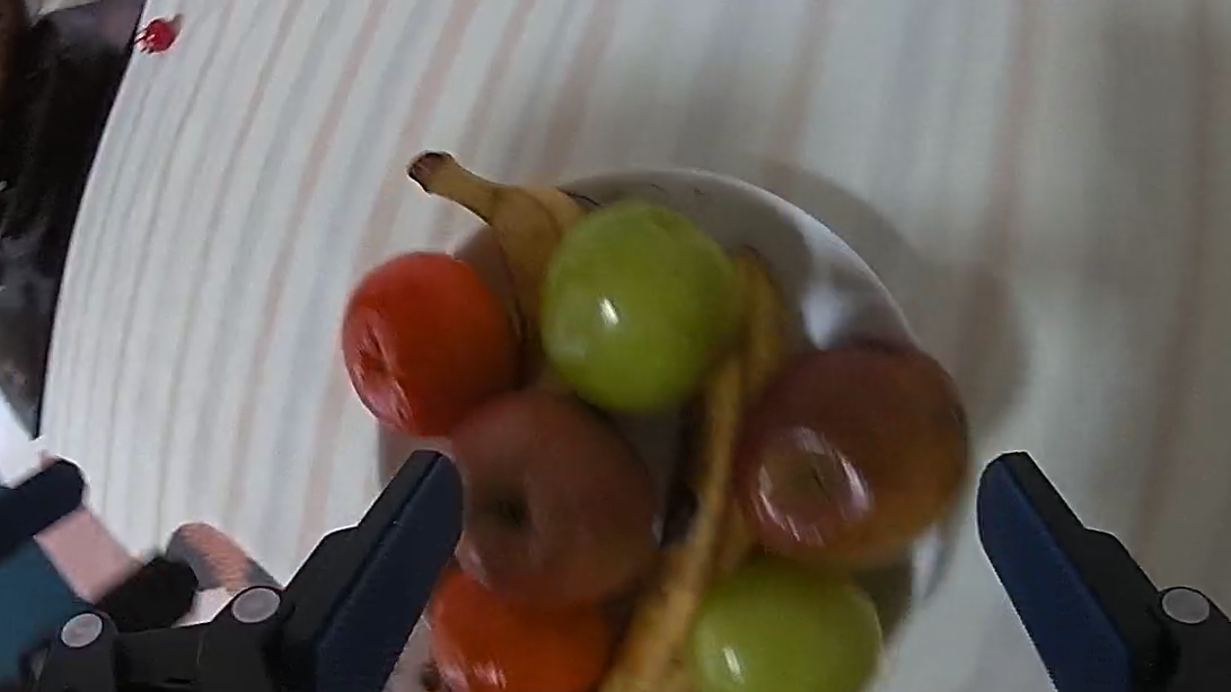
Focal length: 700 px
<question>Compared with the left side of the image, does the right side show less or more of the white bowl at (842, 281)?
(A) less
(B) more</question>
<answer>B</answer>
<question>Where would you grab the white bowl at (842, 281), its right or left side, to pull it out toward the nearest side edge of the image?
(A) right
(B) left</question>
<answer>A</answer>
